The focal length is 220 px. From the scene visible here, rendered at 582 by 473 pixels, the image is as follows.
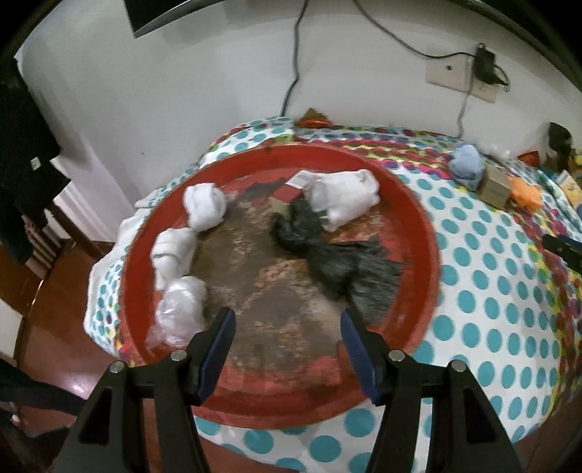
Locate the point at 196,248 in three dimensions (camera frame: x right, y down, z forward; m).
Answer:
(-0.108, -0.003, 0.249)

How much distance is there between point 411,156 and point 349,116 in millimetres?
159

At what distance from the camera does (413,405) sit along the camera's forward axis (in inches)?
1.84

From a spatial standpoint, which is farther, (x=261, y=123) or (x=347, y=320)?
(x=261, y=123)

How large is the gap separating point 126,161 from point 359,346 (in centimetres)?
81.6

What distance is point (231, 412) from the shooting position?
116 millimetres

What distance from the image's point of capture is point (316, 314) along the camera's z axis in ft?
0.60

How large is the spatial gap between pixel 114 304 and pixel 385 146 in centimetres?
59.7

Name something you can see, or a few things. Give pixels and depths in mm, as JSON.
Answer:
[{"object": "crumpled black bag", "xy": [338, 260], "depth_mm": 175}, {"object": "round red tray", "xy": [418, 226], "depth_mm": 185}]

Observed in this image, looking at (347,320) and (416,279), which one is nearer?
(347,320)

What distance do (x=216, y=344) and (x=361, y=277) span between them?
131 mm

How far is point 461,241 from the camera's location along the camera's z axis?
0.20m

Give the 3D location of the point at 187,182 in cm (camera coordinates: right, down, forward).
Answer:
(-14.0, -9.7, 28.0)

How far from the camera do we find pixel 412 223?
0.646 feet

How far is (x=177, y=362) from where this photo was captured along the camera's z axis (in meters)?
0.07

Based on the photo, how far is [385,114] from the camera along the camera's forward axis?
35.3cm

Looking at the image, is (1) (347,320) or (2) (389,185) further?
(2) (389,185)

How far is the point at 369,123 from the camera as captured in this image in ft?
1.25
